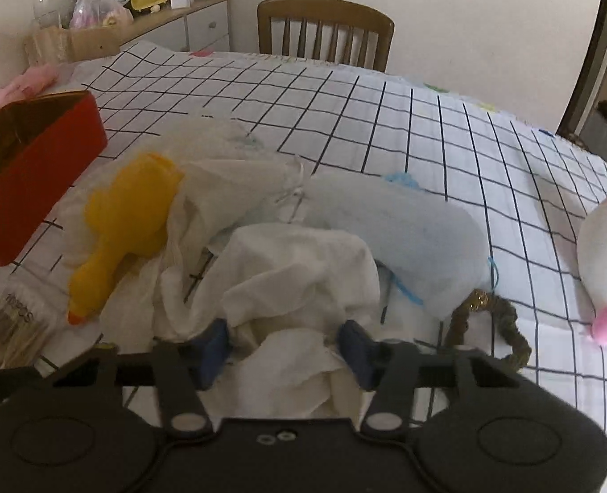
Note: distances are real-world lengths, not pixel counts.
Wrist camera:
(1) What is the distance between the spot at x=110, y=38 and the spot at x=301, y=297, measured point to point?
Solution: 0.698m.
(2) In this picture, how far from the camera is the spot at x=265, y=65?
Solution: 0.431m.
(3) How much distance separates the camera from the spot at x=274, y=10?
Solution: 0.858m.
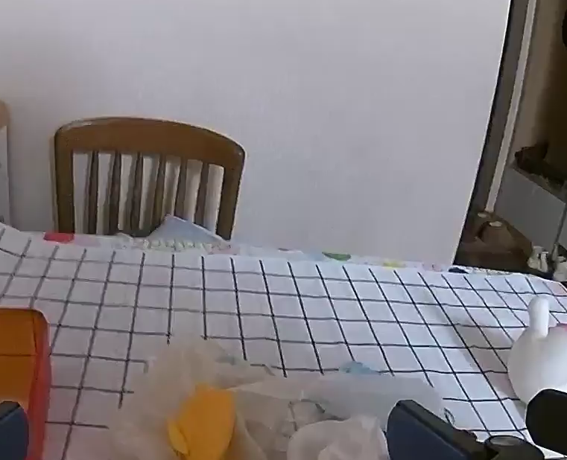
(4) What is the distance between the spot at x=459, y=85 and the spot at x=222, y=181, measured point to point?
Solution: 0.701m.
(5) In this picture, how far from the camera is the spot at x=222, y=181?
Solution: 1.309m.
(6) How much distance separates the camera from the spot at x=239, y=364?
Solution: 0.497m.
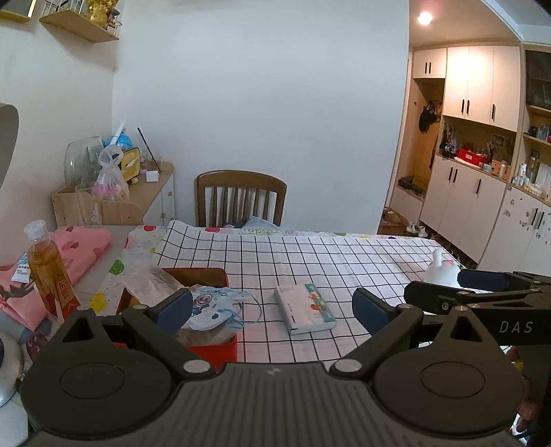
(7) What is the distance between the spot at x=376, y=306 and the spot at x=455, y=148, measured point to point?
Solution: 2.947m.
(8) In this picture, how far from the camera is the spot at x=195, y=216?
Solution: 1.372m.
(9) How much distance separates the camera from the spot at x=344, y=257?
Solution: 0.664m.
